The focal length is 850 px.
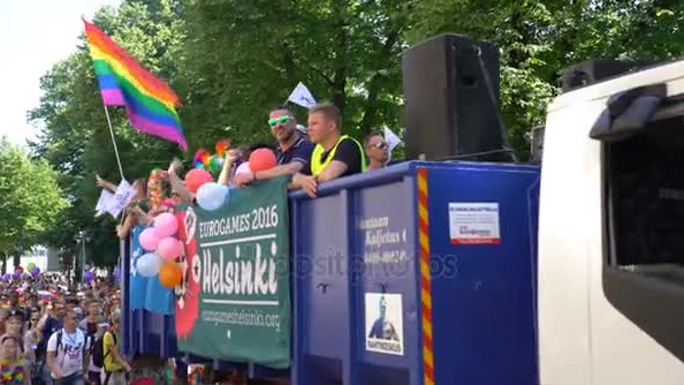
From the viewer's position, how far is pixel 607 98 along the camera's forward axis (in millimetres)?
2999

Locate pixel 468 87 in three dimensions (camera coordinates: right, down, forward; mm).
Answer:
(716, -598, 4815)

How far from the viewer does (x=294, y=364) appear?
15.6 feet

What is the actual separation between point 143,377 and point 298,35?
13.0 meters

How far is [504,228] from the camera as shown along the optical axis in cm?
379

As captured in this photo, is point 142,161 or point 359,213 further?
point 142,161

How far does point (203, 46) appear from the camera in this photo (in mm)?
21130

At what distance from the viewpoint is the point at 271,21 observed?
68.1 feet

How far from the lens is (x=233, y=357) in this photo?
5.61 m

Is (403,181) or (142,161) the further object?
(142,161)

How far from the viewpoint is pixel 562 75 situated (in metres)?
3.89

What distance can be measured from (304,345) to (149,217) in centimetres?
347

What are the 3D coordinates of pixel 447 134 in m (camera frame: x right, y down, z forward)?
(0.59, -0.32, 4.73)

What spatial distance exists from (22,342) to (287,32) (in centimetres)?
1058

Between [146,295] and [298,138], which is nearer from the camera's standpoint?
[298,138]

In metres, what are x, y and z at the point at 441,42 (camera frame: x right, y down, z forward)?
(0.56, -0.84, 4.77)

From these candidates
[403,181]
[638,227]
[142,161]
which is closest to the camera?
[638,227]

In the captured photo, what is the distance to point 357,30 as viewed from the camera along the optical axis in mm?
20296

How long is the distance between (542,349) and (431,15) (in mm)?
12108

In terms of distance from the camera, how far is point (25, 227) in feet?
182

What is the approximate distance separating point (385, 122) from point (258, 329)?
1658 cm

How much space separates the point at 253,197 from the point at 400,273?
1.77 meters

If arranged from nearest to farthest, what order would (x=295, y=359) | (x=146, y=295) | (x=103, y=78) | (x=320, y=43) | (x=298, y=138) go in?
1. (x=295, y=359)
2. (x=298, y=138)
3. (x=146, y=295)
4. (x=103, y=78)
5. (x=320, y=43)
